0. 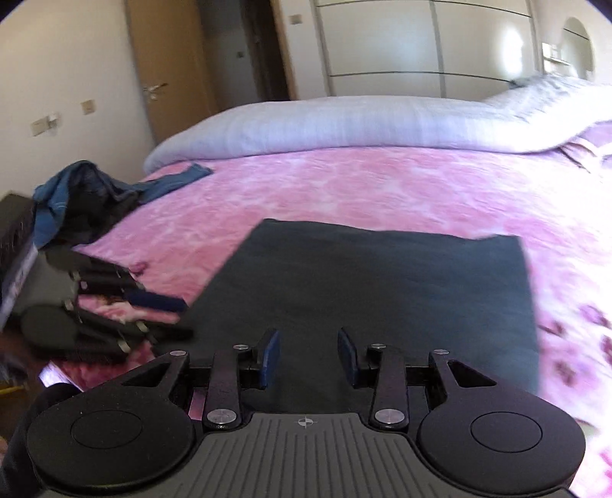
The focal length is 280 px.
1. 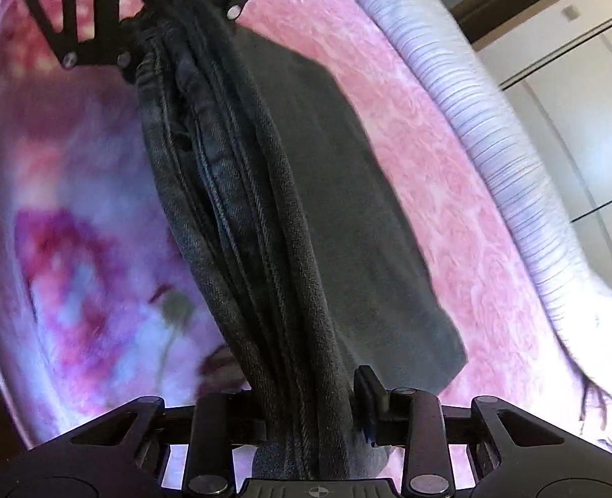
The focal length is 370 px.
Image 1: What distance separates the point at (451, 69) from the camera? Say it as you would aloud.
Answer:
Seventy-four centimetres.
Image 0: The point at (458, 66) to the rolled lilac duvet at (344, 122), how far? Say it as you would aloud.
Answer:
One hundred twenty-nine centimetres.
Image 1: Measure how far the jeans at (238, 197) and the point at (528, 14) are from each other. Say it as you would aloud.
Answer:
Two hundred five centimetres.
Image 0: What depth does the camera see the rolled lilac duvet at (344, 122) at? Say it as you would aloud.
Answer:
Seventy-five centimetres.
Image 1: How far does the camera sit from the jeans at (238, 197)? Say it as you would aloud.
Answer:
Eleven centimetres.
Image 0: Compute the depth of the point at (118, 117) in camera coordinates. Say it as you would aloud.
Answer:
One hundred twenty-eight centimetres.
